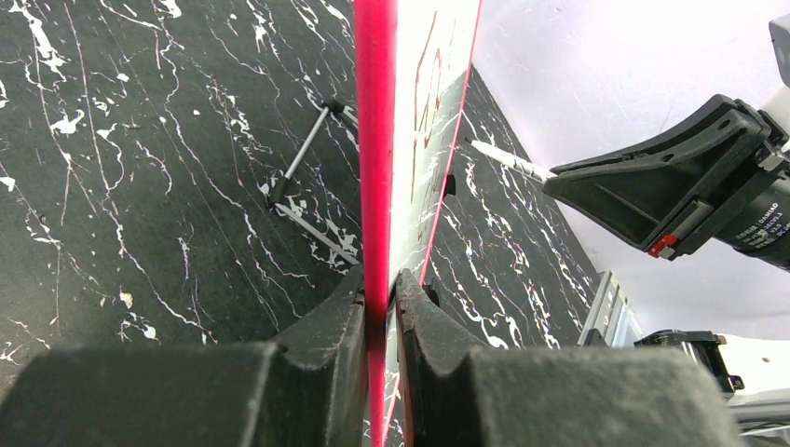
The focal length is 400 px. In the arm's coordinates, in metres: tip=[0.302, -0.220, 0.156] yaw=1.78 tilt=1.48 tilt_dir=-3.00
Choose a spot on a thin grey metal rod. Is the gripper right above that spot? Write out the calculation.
Thin grey metal rod: at (283, 209)
Spot straight below the gripper: (224, 355)
Error right in the image ≈ 0.018 m
Error up in the image ≈ 0.114 m
Image right, in the arm's axes = (cos(yaw), sin(yaw)) = (cos(1.78), sin(1.78)) = (-0.208, 0.978)
Image up, in the arm's axes = (-sin(yaw), cos(yaw)) = (-0.978, -0.208)
Move = error right * image right + error up * image up = 0.018 * (-0.208, 0.978) + 0.114 * (-0.978, -0.208) = (-0.115, -0.006) m
Goal = tip + move = (0.302, -0.220) + (-0.115, -0.006) = (0.187, -0.226) m
Length of the move = sqrt((-0.115)^2 + (-0.006)^2) = 0.115 m
Lined up (within 0.02 m)? 0.115 >= 0.02, so no
